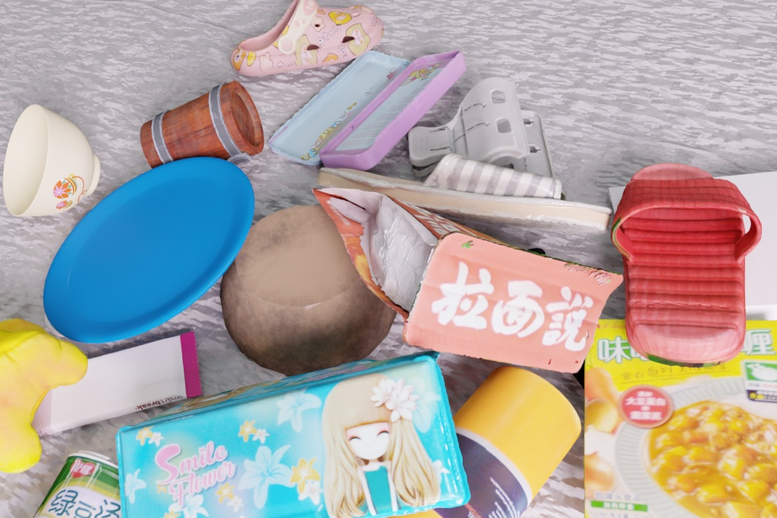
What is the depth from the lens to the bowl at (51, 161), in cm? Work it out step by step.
Opposite edges: (38, 105), (38, 216)
Physical span across the view ≈ 12.0 cm
Span in pixels = 216 - 105 = 111 px
Focal length ≈ 700 px
Depth = focal length · physical span / span in pixels = 700 · 12.0 / 111 = 75.7 cm
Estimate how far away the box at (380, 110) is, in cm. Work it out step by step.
Opposite edges: (270, 145), (464, 59)
Physical span across the view ≈ 24.1 cm
Span in pixels = √((464 - 270)² + (145 - 59)²) = 212 px
Depth = focal length · physical span / span in pixels = 700 · 24.1 / 212 = 79.6 cm
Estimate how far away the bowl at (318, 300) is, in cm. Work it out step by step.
Opposite edges: (260, 219), (357, 360)
Physical span across the view ≈ 15.2 cm
Span in pixels = √((357 - 260)² + (360 - 219)²) = 171 px
Depth = focal length · physical span / span in pixels = 700 · 15.2 / 171 = 62.2 cm
